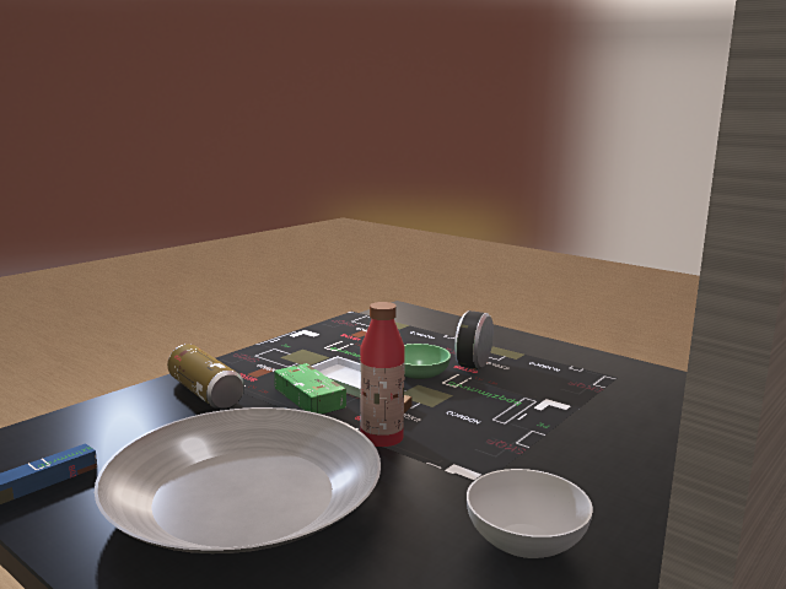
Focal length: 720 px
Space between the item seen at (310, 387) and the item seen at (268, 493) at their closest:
6 cm
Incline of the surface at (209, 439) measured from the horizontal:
31 deg
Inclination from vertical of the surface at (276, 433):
59 deg
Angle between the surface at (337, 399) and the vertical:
0 deg
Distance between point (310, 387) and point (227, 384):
10 cm
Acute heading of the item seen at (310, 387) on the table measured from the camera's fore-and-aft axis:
35 deg
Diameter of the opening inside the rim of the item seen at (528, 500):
11 cm
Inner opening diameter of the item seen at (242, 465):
27 cm
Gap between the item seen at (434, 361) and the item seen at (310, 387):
11 cm
